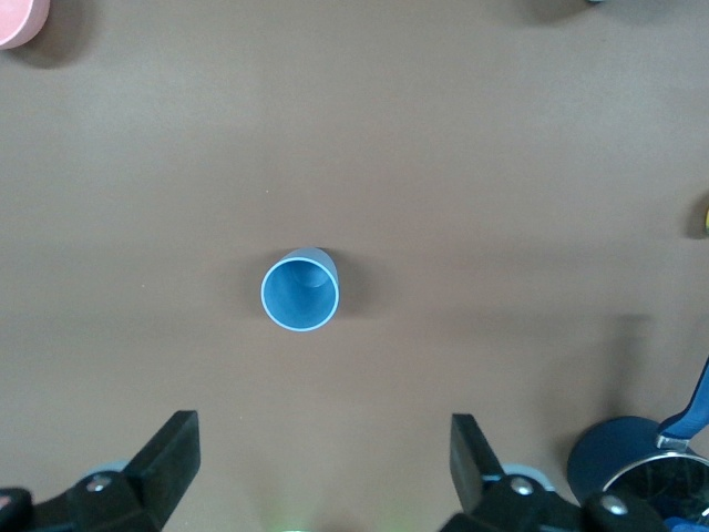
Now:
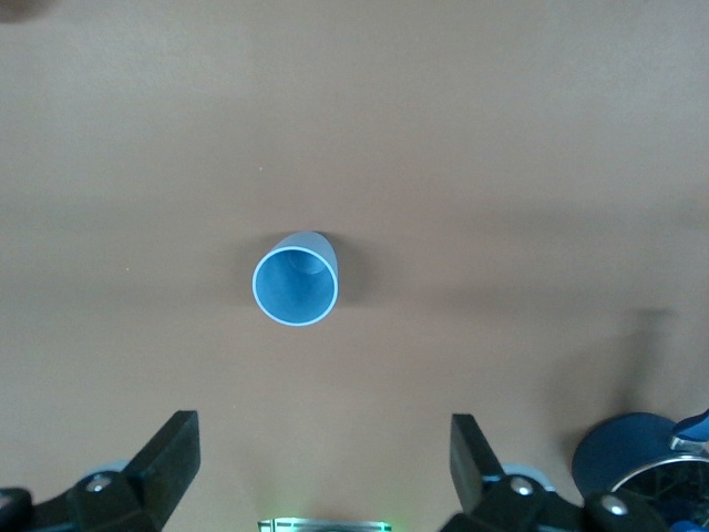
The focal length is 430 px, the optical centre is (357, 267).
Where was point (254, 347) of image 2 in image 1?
[260, 358]
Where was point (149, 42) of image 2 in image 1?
[169, 82]
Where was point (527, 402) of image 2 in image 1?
[520, 408]
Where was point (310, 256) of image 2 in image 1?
[313, 267]
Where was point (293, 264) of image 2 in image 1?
[296, 278]
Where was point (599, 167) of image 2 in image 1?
[573, 185]
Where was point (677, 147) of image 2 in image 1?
[641, 166]
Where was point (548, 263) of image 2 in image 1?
[532, 273]
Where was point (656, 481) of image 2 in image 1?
[647, 480]
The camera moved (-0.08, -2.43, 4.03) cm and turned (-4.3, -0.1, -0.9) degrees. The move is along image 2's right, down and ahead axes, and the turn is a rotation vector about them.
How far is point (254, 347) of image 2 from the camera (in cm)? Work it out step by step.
In image 1: (260, 358)
Lens distortion: small
Without the rotation = (260, 358) rotated by (4.3, 0.1, 0.9) degrees = (261, 323)
Parallax in y = 323 - 347 = -24 px
Pixels from centre = 323 - 267 = 56 px
Depth = (focal length * move down - pixels from centre * move ahead) / parallax = (430 * (-2.43) - 56 * 4.03) / (-24) = (-1044.9 - 225.68) / (-24) = -1270.58 / (-24) = 52.9 cm
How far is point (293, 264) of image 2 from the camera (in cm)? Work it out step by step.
In image 1: (296, 278)
Lens distortion: small
Without the rotation = (296, 278) rotated by (4.3, 0.1, 0.9) degrees = (297, 245)
Parallax in y = 245 - 264 = -19 px
Pixels from centre = 245 - 267 = -22 px
Depth = (focal length * move down - pixels from centre * move ahead) / parallax = (430 * (-2.43) - (-22) * 4.03) / (-19) = (-1044.9 - (-88.66)) / (-19) = -956.24 / (-19) = 50.3 cm
